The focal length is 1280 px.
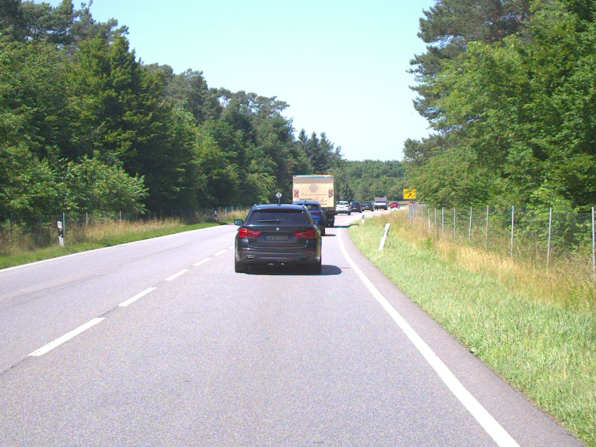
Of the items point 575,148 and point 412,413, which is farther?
point 575,148

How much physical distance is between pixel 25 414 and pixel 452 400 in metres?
3.23

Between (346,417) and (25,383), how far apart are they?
3039 millimetres

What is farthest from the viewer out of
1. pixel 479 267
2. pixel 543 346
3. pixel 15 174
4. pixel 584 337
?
pixel 15 174

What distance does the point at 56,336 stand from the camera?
14.4 m

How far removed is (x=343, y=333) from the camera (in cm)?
1507

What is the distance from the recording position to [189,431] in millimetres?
8532

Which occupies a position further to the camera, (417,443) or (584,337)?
(584,337)

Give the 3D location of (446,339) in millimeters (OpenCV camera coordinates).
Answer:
(1676, 1300, 14502)

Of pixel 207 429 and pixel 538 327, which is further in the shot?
pixel 538 327

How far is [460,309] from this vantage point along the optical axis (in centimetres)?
1720

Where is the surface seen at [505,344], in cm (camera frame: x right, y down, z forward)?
(209, 121, 1288)

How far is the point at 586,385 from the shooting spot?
9.92m

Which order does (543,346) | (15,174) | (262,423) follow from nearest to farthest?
(262,423)
(543,346)
(15,174)

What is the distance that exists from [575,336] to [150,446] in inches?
266

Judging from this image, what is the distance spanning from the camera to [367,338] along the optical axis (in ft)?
47.2

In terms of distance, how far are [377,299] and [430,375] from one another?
27.7 feet

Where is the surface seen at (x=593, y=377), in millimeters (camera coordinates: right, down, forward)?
(2328, 1210, 10133)

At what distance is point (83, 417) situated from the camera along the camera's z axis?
360 inches

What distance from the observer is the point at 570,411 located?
9.30 m

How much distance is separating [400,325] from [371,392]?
5403mm

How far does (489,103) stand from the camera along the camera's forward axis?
42.1 m

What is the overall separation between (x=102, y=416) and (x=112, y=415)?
99 millimetres
